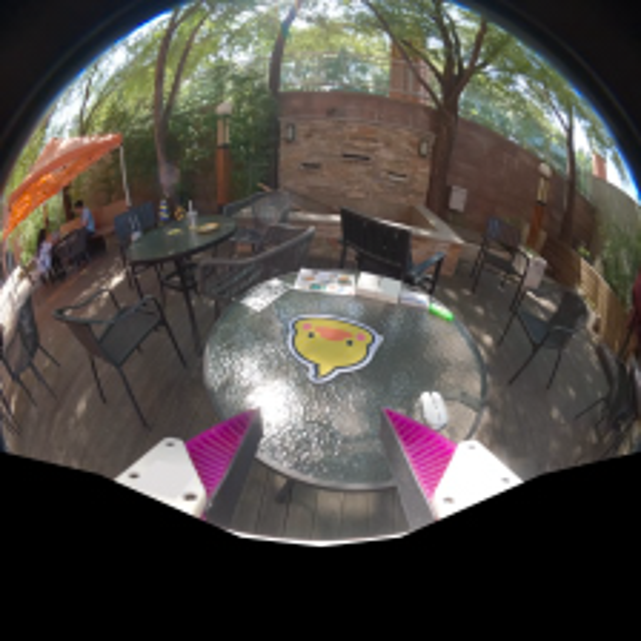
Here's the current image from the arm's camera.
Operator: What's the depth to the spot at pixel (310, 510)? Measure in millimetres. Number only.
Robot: 856
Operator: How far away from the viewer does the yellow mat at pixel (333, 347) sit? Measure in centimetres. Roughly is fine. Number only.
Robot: 64
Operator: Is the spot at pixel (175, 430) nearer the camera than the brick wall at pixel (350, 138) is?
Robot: Yes
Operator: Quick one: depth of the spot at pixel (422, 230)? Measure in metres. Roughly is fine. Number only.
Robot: 2.55
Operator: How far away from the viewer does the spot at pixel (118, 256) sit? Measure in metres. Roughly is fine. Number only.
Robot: 2.90
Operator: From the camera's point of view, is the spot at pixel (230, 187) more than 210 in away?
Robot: No
